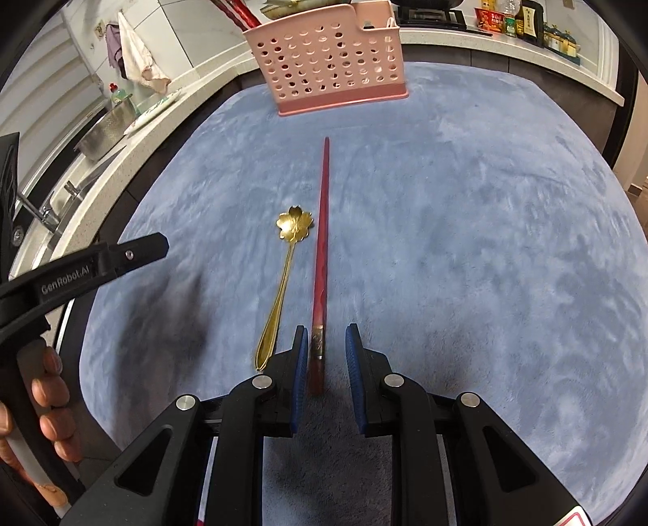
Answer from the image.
How far is the surface at (527, 168) from me, looking through this camera (cm)? Round it. Just the number.
=> 16
Now find how far the pink perforated utensil holder at (332, 56) is from the surface at (254, 313). (Unit: cm) Round it. Just the number.
=> 30
How far away does the blue cloth at (465, 242) sit from the point where this was shot (cm)? Round it. Just the number.
=> 15
